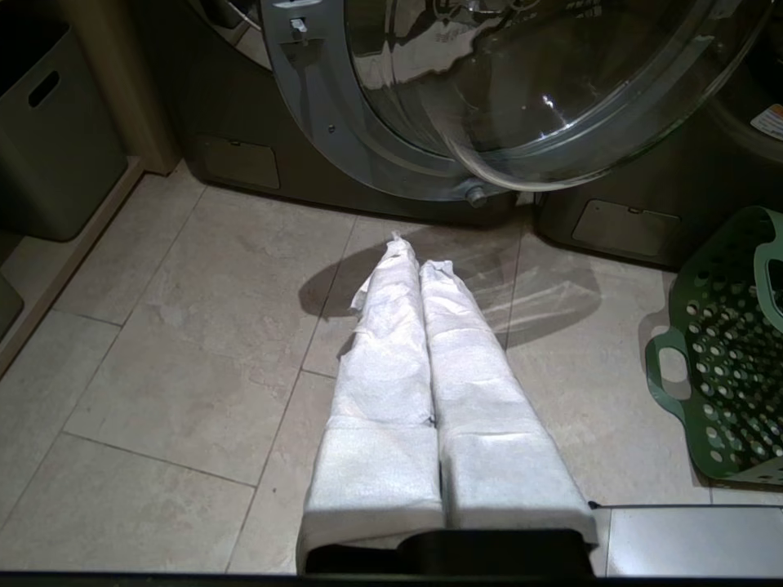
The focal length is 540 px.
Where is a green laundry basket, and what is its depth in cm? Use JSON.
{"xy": [780, 295], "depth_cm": 71.4}
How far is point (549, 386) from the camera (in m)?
0.947
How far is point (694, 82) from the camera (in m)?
0.538
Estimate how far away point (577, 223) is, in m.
1.042
